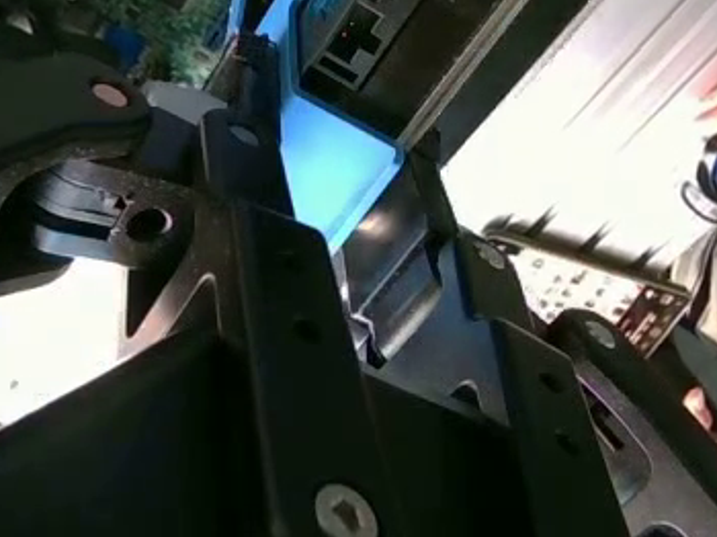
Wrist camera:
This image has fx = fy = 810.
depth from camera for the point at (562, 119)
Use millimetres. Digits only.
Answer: 518
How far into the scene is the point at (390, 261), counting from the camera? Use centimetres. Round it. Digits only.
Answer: 14
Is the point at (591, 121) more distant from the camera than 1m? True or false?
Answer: false
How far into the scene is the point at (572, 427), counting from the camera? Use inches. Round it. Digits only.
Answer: 4
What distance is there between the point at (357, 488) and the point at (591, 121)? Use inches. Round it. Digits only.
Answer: 19
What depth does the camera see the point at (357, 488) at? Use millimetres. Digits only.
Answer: 70
